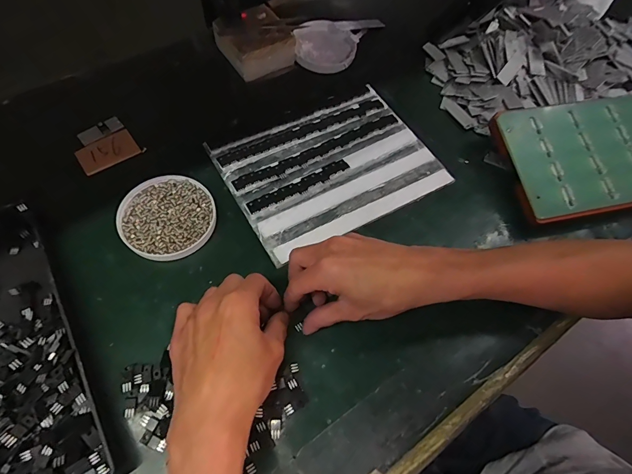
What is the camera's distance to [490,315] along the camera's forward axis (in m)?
0.365

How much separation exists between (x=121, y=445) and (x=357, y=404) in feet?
0.653

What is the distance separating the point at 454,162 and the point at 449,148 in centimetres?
2.1

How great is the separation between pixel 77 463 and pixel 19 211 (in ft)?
0.818

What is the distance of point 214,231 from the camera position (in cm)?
38.1

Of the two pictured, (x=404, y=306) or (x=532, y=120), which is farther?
(x=532, y=120)

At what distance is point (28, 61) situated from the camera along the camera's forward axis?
59.23 inches

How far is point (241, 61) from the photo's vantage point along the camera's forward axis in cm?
47.2

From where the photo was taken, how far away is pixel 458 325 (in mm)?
362

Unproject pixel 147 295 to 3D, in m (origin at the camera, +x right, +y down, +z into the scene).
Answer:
(-0.166, 0.058, 0.346)

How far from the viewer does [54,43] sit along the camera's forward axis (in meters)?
1.486

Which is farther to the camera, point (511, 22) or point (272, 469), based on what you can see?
point (511, 22)

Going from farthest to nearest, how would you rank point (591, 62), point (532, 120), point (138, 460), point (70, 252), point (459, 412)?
point (591, 62)
point (532, 120)
point (70, 252)
point (459, 412)
point (138, 460)

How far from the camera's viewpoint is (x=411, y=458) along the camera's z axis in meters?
0.299

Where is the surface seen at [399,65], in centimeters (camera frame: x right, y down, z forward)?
(13.2, -27.1, 55.2)

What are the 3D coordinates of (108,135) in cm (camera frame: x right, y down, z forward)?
(-25.7, -12.5, 43.3)

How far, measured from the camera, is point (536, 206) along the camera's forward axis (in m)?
0.395

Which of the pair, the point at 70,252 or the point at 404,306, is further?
the point at 70,252

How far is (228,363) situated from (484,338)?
0.258 meters

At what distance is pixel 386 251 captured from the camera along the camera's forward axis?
0.984 feet

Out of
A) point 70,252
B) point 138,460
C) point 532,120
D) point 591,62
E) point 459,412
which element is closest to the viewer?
point 138,460

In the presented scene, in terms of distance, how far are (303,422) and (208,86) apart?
434 millimetres

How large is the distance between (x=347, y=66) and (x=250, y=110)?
165mm
